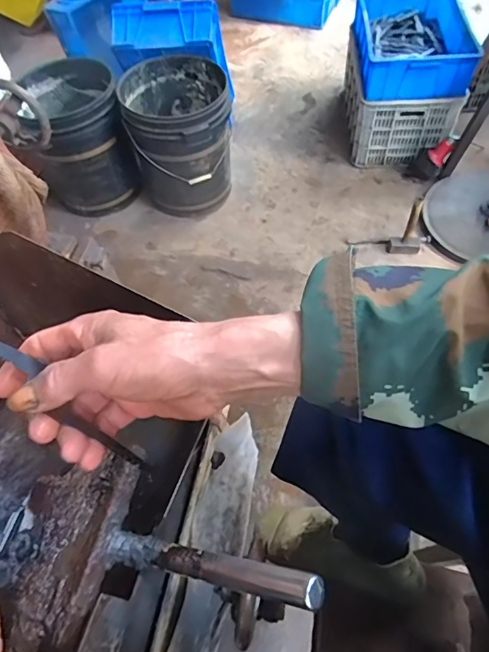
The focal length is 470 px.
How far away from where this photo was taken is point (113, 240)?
1817 mm

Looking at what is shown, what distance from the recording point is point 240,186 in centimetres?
191.3

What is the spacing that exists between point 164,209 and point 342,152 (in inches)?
33.02

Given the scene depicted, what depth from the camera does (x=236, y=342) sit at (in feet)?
0.90

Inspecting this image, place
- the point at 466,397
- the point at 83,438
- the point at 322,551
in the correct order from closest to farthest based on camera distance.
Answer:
the point at 466,397 → the point at 83,438 → the point at 322,551

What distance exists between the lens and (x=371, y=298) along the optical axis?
0.28 metres

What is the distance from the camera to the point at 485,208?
162.6 cm

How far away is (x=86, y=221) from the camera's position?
6.075 feet

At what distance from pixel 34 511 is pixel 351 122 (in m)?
1.97

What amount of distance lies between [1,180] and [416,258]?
1.42 metres

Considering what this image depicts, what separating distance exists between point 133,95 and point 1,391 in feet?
5.32

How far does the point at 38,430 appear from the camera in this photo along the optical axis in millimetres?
290

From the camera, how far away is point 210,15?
1.64 metres

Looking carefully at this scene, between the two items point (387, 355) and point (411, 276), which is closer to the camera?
point (387, 355)

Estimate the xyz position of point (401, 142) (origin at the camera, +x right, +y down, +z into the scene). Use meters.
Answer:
(0.611, -0.716, 1.821)

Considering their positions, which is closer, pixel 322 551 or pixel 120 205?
pixel 322 551

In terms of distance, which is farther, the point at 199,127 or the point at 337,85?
the point at 337,85

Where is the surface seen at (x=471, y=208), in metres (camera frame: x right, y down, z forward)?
(0.800, -0.415, 1.648)

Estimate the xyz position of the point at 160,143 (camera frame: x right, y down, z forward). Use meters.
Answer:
(-0.275, -0.599, 1.529)

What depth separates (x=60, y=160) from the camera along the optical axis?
162.3cm

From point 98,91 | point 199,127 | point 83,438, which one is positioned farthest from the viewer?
point 98,91

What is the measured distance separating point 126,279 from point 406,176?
117.6 cm

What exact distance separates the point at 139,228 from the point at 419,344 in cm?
168.9
